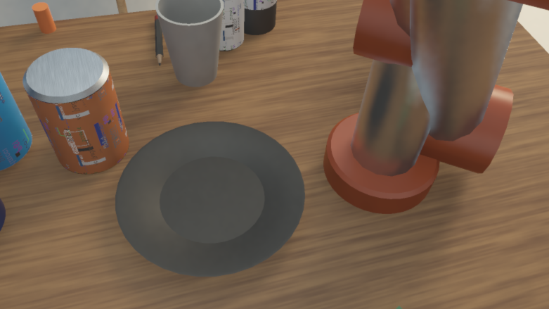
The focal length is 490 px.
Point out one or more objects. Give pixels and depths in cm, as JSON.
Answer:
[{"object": "cylinder", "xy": [43, 17], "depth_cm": 62.9}, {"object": "plate", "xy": [209, 198], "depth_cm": 49.0}, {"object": "can", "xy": [78, 109], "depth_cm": 43.4}, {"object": "cup", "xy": [195, 39], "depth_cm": 53.2}]

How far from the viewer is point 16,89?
0.580 meters

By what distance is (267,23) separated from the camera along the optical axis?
66.1cm

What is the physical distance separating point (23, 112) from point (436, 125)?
17.63 inches

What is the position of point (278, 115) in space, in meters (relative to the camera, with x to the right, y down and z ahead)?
(0.004, -0.046, 0.575)

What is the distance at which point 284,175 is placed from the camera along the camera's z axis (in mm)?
502

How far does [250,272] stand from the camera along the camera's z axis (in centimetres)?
44.6

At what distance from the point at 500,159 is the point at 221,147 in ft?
1.039

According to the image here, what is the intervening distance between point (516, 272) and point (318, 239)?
191 mm

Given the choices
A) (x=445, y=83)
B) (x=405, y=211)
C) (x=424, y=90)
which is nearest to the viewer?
(x=445, y=83)

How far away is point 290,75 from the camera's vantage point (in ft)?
2.033

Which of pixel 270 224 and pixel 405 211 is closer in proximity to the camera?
pixel 270 224

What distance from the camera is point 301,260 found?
456mm

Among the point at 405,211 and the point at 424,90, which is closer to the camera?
the point at 424,90

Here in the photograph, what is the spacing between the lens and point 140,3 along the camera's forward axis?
1.785 metres

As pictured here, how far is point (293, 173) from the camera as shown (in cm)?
50.1

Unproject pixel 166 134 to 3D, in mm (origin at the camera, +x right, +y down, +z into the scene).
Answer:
(-115, -21, 524)

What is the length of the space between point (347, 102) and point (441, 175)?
143 millimetres
